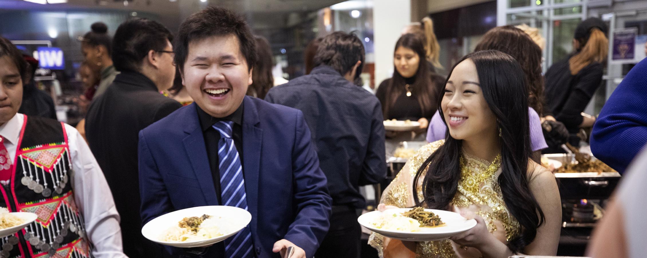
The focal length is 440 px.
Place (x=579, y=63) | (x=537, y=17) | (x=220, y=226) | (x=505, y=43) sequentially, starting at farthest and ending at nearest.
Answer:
1. (x=537, y=17)
2. (x=579, y=63)
3. (x=505, y=43)
4. (x=220, y=226)

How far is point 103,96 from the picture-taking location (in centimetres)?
242

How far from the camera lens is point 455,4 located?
9109mm

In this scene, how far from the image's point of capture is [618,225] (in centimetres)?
43

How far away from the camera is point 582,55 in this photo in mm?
3895

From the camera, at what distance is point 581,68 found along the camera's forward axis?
3.85m

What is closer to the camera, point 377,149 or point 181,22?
point 181,22

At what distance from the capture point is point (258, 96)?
3.64 meters

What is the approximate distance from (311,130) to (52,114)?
253cm

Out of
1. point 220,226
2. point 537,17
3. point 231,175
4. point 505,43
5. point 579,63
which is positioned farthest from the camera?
point 537,17

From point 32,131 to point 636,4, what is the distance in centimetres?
619

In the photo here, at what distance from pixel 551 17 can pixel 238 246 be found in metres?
6.22

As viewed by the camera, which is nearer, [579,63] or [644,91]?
[644,91]

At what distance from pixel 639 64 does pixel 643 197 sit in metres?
1.28

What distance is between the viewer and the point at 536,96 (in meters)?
2.45

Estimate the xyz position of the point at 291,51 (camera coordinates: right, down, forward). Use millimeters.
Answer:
(-568, -1365, 7684)

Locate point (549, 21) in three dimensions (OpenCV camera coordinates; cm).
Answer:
(324, -155, 626)

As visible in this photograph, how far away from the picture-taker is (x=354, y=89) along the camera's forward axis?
2.63 meters

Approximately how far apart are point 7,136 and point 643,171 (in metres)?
1.86

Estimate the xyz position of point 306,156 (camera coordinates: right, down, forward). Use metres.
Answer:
(-0.07, 0.10, 1.68)

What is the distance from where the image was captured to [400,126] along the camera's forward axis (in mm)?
3424

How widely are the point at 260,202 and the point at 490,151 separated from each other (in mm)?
856

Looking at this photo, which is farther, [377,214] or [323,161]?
[323,161]
